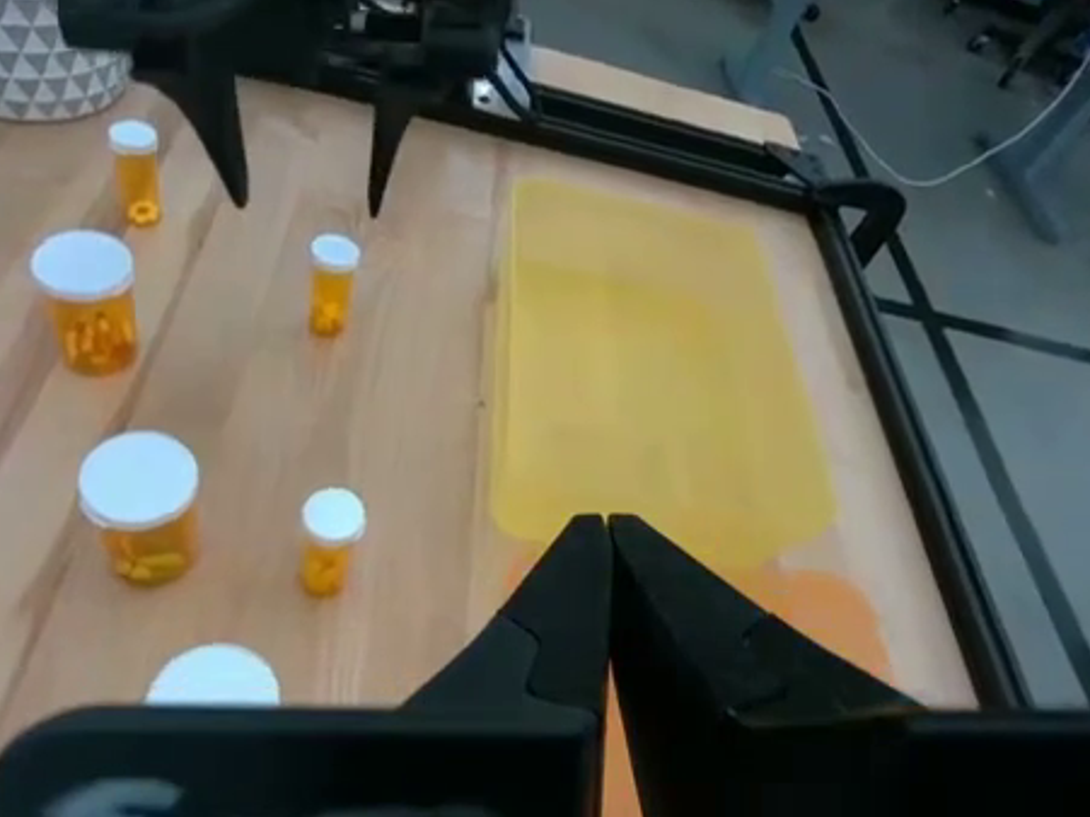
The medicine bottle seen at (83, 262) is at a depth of 38.2 centimeters.
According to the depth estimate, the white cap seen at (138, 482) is 32.0 centimeters from the camera.
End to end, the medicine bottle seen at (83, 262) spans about 7.5 centimeters.
